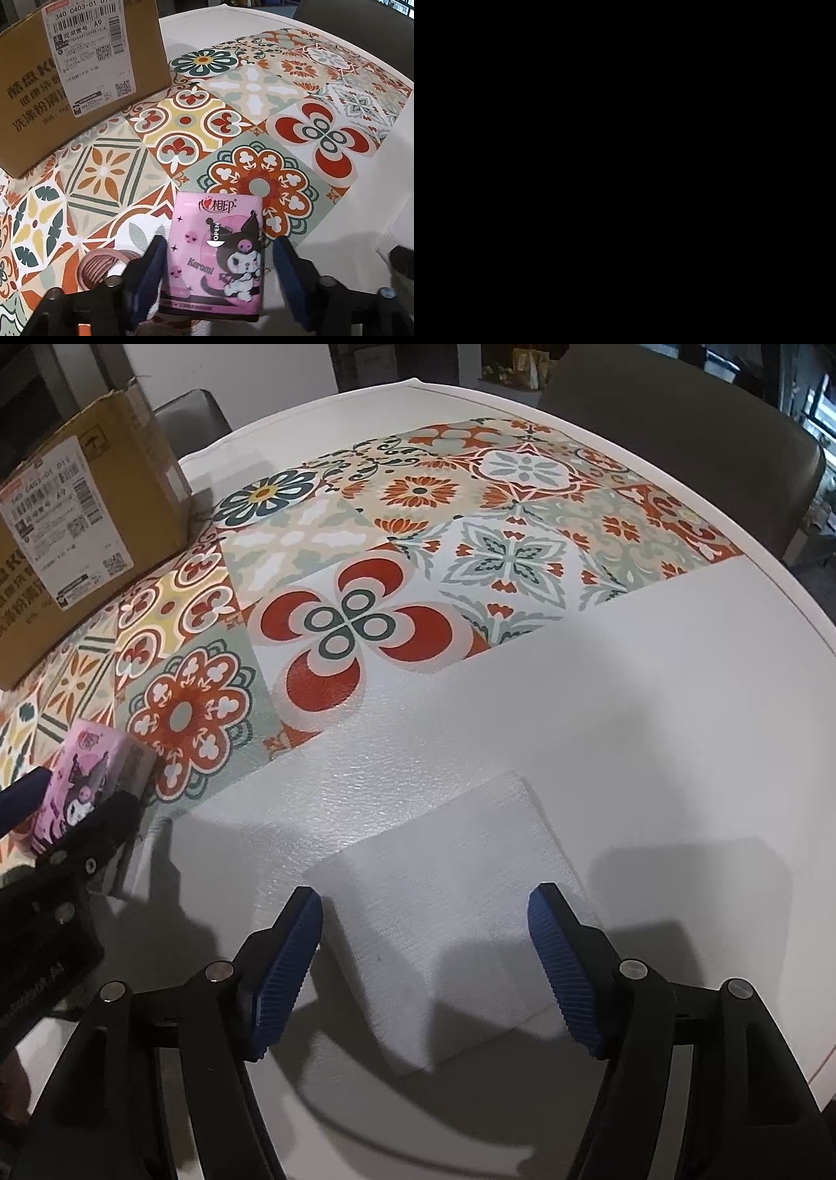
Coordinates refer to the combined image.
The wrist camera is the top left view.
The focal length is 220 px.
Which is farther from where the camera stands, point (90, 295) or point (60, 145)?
point (60, 145)

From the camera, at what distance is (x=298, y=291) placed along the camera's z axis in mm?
71

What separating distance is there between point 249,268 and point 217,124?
134 millimetres

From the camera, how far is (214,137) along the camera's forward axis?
0.187m

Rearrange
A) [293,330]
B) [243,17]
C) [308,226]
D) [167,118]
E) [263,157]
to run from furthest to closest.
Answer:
[243,17]
[167,118]
[263,157]
[308,226]
[293,330]

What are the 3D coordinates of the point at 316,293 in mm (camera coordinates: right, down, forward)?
(41, 47, 65)

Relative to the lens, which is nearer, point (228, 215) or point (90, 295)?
point (90, 295)

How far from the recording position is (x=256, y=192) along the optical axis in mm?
151

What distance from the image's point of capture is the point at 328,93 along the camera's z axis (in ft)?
0.720

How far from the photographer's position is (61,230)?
5.75 inches

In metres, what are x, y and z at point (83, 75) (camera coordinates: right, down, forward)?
(-0.120, -0.091, 0.171)

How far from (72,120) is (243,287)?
0.719 feet

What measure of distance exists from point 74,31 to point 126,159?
13.1cm

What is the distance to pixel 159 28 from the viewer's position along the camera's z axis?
0.605 feet

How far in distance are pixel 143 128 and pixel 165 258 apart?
0.454 feet

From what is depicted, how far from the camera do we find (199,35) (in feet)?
1.161

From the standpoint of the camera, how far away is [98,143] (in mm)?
200
